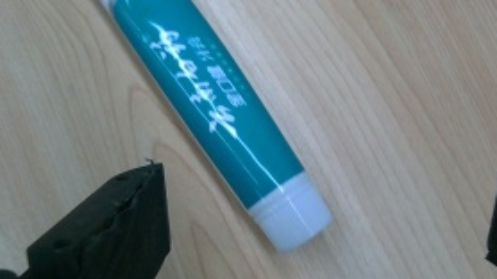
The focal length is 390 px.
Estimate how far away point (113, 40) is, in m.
0.176
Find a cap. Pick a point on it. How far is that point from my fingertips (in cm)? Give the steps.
Where the fingertips would meet: at (325, 180), depth ≈ 11.2 cm
Cap: at (295, 217), depth ≈ 15.1 cm
Forward = object depth − fingertip depth = 15.1 − 11.2 = 3.9 cm
Right of the fingertips ≈ -0.8 cm
Down from the fingertips ≈ 1.7 cm
Distance = √(forward² + right² + down²) = √(3.9² + (-0.8)² + 1.7²) = 4.3 cm
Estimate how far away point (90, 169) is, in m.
0.166
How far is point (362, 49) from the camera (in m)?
0.194
